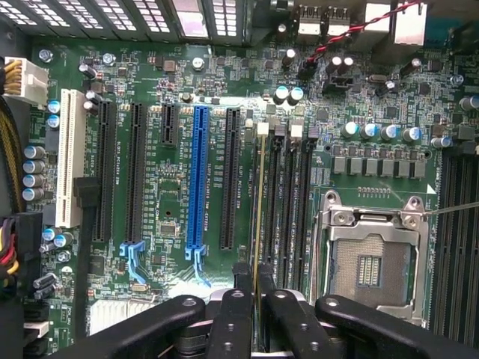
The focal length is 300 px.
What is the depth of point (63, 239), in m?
0.190
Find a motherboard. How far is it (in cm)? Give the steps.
Location: (227, 158)
Endpoints: (32, 195), (439, 195)
Apparent size = 439 - 32 = 407 px
Actual size: about 26.9 cm
Depth = focal length * actual size / apparent size = 300 * 26.9 / 407 = 19.8 cm
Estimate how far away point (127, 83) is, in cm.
19.4
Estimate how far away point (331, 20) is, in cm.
17.8
